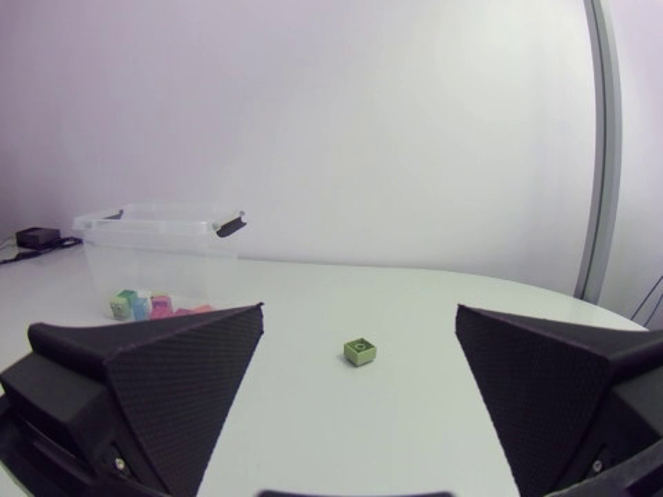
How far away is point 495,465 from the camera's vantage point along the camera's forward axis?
8.34 inches

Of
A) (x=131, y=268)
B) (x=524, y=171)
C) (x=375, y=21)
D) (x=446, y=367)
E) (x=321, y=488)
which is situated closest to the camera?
(x=321, y=488)

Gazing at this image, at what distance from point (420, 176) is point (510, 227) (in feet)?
0.952

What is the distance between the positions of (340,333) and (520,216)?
59.8cm

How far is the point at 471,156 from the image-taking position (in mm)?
706

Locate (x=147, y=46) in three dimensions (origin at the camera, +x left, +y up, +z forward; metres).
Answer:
(0.581, 0.593, 0.683)

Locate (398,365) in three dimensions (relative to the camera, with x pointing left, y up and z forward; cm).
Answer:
(-8.6, -15.7, 39.2)

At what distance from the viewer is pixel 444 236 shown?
77.3 centimetres

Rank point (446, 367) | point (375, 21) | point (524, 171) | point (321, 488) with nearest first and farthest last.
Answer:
point (321, 488) < point (446, 367) < point (375, 21) < point (524, 171)

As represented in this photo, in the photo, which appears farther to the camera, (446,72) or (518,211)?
(518,211)

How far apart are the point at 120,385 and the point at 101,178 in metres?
1.093

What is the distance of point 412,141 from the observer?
27.99 inches

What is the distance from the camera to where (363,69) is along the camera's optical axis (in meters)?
0.668

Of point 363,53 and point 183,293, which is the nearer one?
point 183,293

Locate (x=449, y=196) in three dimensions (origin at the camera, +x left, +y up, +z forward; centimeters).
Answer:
(-29.5, 12.9, 74.1)

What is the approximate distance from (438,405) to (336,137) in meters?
0.620

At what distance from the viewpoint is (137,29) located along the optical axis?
66.7cm

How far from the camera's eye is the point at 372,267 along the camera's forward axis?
2.672ft

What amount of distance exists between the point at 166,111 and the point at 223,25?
284mm

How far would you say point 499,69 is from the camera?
0.631 metres

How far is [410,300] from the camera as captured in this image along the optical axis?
0.599m

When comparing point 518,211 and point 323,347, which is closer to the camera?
point 323,347

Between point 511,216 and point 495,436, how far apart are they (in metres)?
0.648
